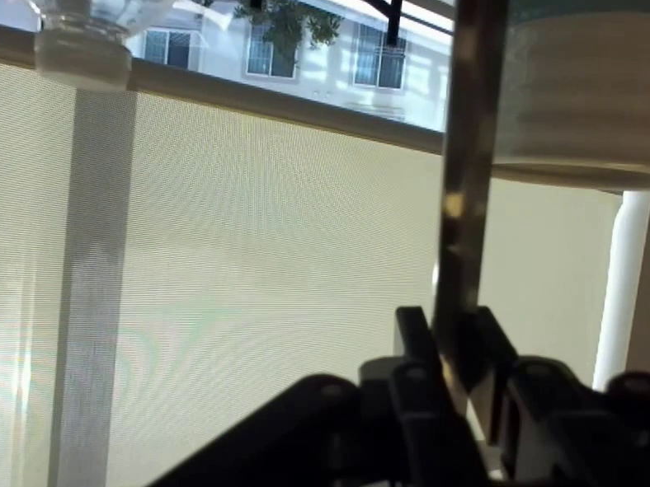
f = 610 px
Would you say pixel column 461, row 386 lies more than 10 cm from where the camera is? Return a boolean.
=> true
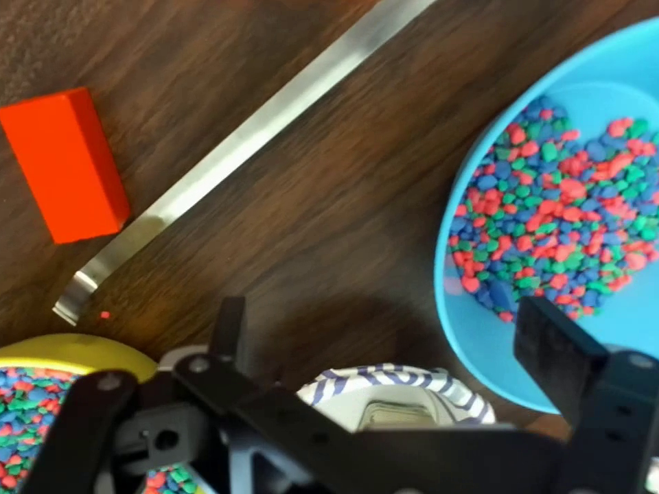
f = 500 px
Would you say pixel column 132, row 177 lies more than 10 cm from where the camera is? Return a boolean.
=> true
